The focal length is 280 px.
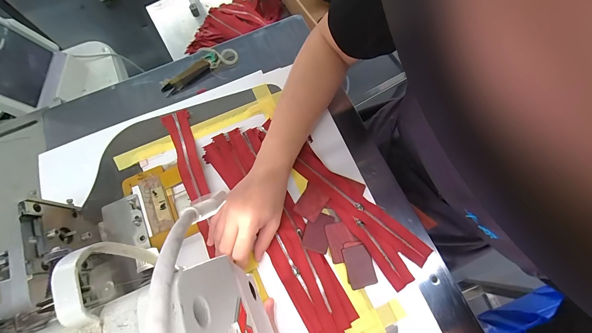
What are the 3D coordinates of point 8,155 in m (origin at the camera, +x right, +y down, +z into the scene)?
(-0.451, -0.018, 0.439)

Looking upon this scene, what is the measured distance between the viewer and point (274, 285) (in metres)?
0.361

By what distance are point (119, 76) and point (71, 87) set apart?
0.322 feet

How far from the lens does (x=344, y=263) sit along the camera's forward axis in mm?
362

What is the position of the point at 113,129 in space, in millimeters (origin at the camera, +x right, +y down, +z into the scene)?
(-289, -58, 442)

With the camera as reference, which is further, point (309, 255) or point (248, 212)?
point (309, 255)

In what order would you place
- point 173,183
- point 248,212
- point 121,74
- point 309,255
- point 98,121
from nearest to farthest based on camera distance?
point 248,212, point 309,255, point 173,183, point 98,121, point 121,74

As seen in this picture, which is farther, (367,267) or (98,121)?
(98,121)

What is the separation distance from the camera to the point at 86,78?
613mm

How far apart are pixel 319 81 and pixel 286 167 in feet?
0.401

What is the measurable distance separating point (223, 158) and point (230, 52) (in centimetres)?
19.2

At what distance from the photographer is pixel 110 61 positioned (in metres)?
0.639

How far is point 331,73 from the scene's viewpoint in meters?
0.374

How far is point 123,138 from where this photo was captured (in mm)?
437

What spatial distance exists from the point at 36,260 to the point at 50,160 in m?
0.227

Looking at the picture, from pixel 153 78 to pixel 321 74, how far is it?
0.287 m

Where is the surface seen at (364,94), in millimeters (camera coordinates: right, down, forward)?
(268, -281, 1084)

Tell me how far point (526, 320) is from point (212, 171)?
0.662 metres

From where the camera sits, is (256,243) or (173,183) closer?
(256,243)

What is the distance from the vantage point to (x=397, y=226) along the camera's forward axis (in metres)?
0.373

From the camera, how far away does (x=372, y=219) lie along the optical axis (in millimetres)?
376

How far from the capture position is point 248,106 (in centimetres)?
44.0

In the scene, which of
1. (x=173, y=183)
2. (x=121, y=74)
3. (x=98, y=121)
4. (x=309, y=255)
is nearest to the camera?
(x=309, y=255)
